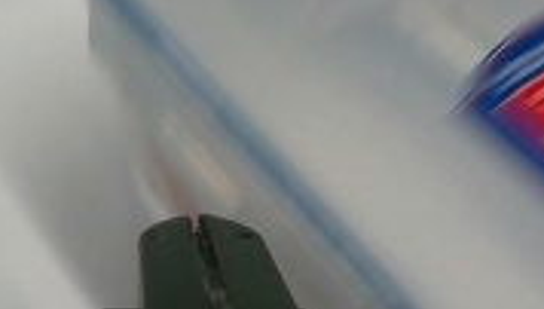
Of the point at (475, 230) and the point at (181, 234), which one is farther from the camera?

The point at (475, 230)

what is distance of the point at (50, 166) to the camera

7.5 inches

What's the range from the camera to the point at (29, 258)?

6.8 inches

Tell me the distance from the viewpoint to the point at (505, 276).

7.6 inches

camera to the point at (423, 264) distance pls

7.5 inches

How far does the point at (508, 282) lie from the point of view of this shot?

7.6 inches

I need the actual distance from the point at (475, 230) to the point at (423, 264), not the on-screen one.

0.8 inches

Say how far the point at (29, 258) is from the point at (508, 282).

5.2 inches

